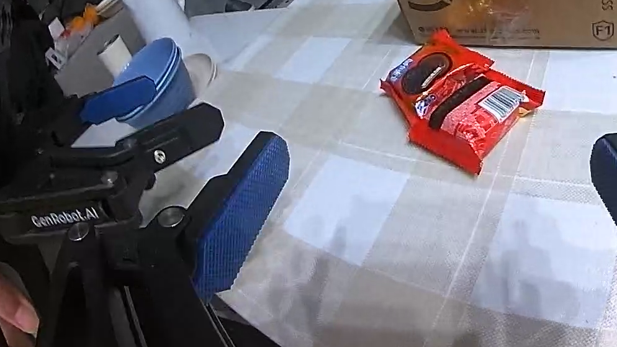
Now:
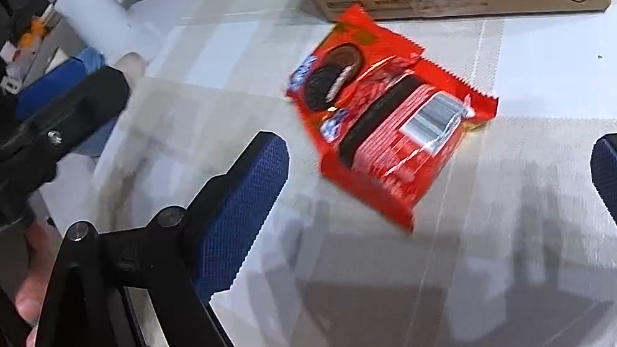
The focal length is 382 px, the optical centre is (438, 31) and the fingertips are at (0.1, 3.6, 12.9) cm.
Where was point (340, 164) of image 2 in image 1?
[428, 128]
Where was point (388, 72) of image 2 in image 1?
[466, 75]
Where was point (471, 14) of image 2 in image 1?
[526, 46]
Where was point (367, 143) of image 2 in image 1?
[453, 111]
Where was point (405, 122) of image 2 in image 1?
[482, 100]
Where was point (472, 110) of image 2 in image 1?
[527, 98]
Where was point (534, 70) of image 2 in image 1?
[568, 83]
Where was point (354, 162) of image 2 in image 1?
[443, 123]
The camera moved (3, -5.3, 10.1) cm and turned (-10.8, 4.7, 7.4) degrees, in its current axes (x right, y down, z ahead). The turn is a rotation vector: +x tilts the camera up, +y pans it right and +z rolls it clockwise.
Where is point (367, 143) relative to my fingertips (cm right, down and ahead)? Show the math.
Same point in image 1: (453, 111)
Lens distortion: small
With the camera's turn undone = (453, 111) rotated by (10.8, -4.7, -7.4) degrees = (427, 37)
Shift in y = 37 - 143 = -106 px
Pixels from centre = 37 - 31 = 6 px
Depth = (focal length * move down - pixels from centre * move ahead) / shift = (382 * (-5.3) - 6 * 10.1) / (-106) = (-2024.6 - 60.6) / (-106) = -2085.2 / (-106) = 19.7 cm
Right of the camera: about -3.8 cm
Down from the camera: about 6.0 cm
Offset = (right, down, depth) - fingertips = (-3.8, 6.0, 19.7) - (0.1, 3.6, 12.9) = (-3.9, 2.4, 6.8) cm
Between the fingers? no
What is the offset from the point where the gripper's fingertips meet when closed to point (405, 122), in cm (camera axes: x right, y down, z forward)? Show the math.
Same point in image 1: (482, 100)
Lens distortion: small
With the camera's turn undone = (482, 100) rotated by (10.8, -4.7, -7.4) degrees = (454, 23)
Shift in y = 23 - 122 = -99 px
Pixels from centre = 23 - 31 = -8 px
Depth = (focal length * move down - pixels from centre * move ahead) / shift = (382 * (-5.3) - (-8) * 10.1) / (-99) = (-2024.6 - (-80.8)) / (-99) = -1943.8 / (-99) = 19.6 cm
Right of the camera = (x - centre x) * depth / focal length = (405 - 438) * 19.6 / 382 = -1.7 cm
Down from the camera = (y - centre y) * depth / focal length = (122 - 31) * 19.6 / 382 = 4.7 cm
Offset = (right, down, depth) - fingertips = (-1.7, 4.7, 19.6) - (0.1, 3.6, 12.9) = (-1.8, 1.1, 6.7) cm
Between the fingers? no
